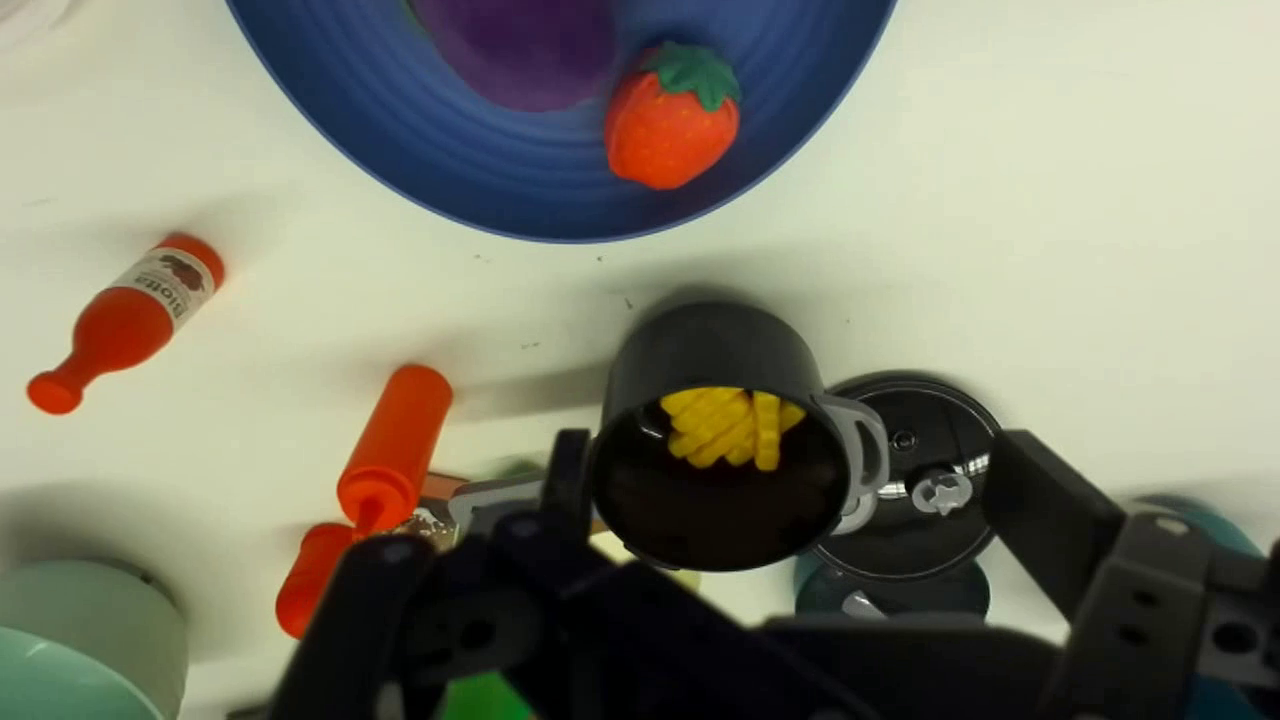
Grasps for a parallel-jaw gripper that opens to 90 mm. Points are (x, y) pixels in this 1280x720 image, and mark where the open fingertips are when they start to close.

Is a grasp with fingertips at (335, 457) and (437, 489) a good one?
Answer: Yes

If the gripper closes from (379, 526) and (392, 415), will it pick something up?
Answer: Yes

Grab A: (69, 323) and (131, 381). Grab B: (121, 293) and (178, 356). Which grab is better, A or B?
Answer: A

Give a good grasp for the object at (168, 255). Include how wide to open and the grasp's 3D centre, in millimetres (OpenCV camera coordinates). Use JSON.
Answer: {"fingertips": [[19, 329], [176, 371]], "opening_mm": 59, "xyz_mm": [-218, -4, 295]}

